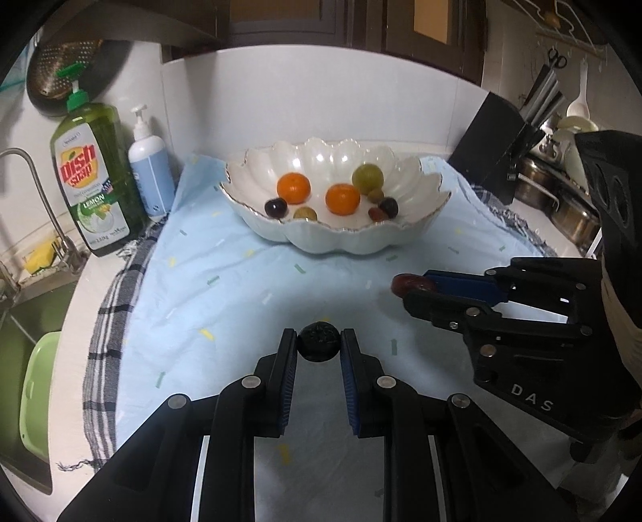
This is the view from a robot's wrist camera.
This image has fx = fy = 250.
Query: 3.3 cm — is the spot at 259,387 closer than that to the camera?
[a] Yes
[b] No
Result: [b] No
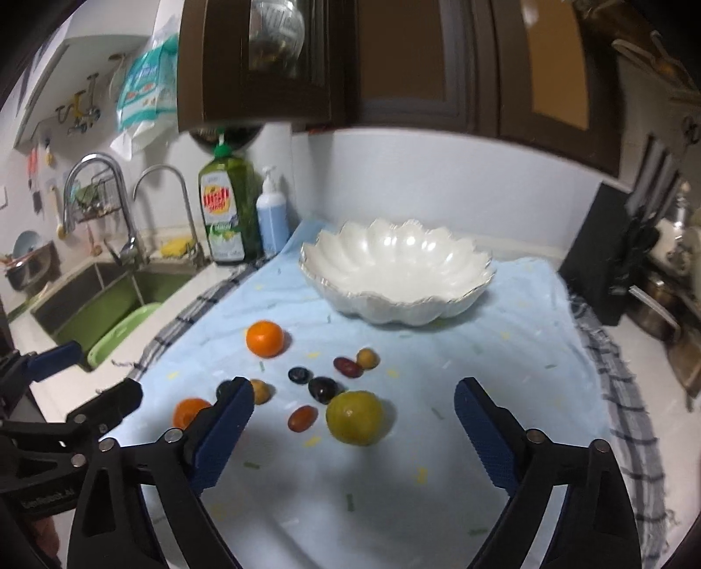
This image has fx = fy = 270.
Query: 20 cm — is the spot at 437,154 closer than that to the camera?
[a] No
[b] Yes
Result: [a] No
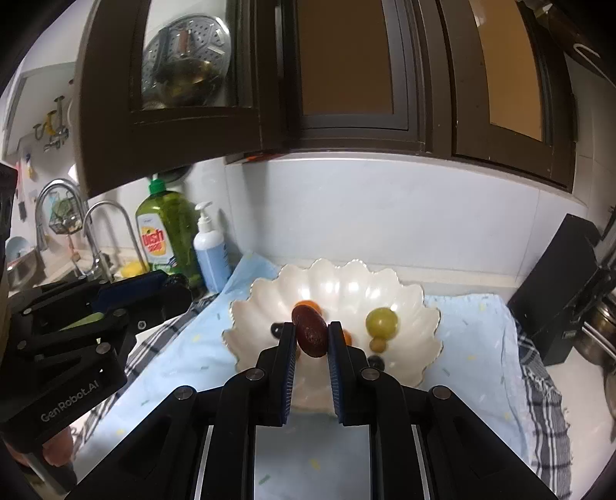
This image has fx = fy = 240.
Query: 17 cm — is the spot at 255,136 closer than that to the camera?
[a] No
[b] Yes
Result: [a] No
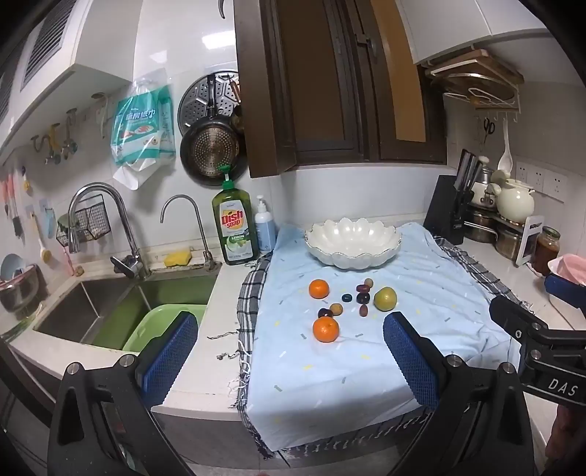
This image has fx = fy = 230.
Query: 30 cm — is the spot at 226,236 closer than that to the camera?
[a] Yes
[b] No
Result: [b] No
